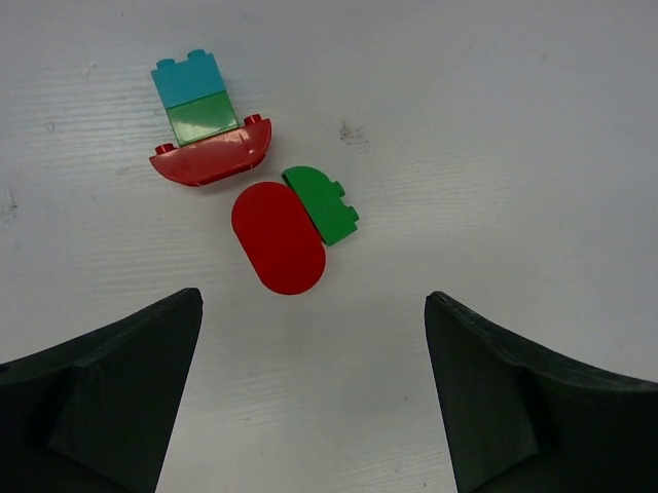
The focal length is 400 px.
(1) Kindly provide the distance between pixel column 120, row 261 and pixel column 465, row 121. Report lengths in millimeters.
Solution: 227
(2) Between pixel column 551, row 364 and pixel column 598, row 342, which is at greater depth?
Solution: pixel column 598, row 342
(3) Estimate how far from the lens pixel column 52, row 30 is. Report lengths in millimeters.
Solution: 210
(4) Pixel column 465, row 121: less than 100mm from camera? True or false?
Solution: False.
(5) How far do you reckon pixel column 324, row 426 is from pixel column 159, row 111? Report lengths in millimeters.
Solution: 219
(6) Could you check if pixel column 324, row 426 is closer to the camera than 100mm? True or false?
Solution: False.
(7) Camera-to-pixel column 120, row 261 range? Report lengths in millimeters.
Solution: 230
(8) Please report the distance between the lens and pixel column 159, row 111. Report lengths in millimeters.
Solution: 224
